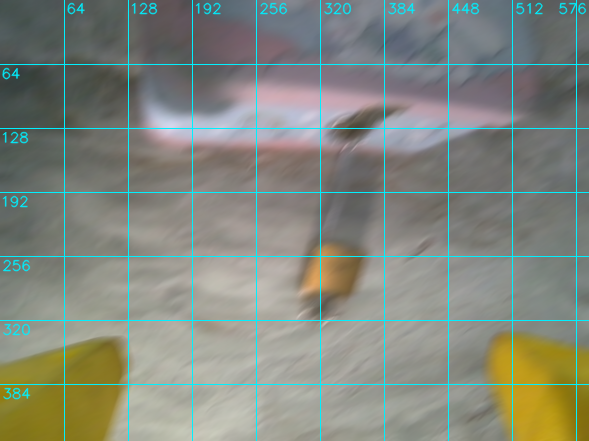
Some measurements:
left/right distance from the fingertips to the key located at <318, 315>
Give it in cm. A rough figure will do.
Right by 1 centimeter.
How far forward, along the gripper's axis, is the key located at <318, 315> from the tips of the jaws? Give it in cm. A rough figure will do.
8 centimeters.
